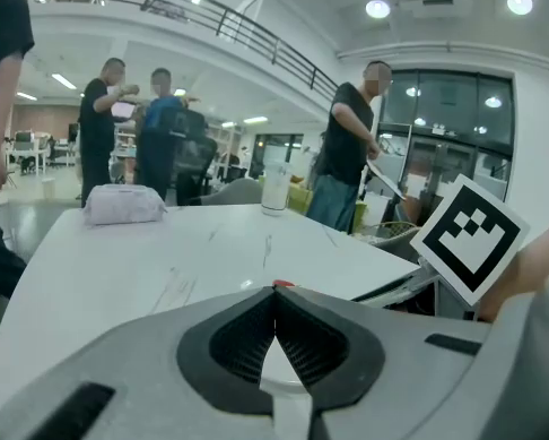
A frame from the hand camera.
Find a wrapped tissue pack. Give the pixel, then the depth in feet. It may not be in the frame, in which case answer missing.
(124, 204), 0.9 ft
